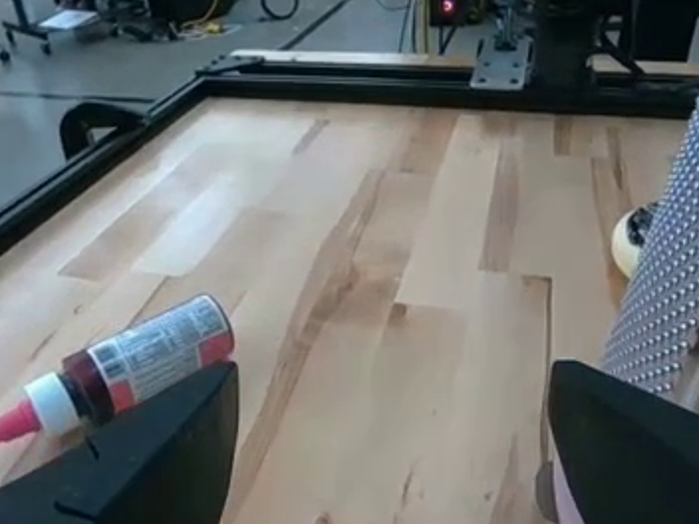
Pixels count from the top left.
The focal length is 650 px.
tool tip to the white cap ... 22.5 cm
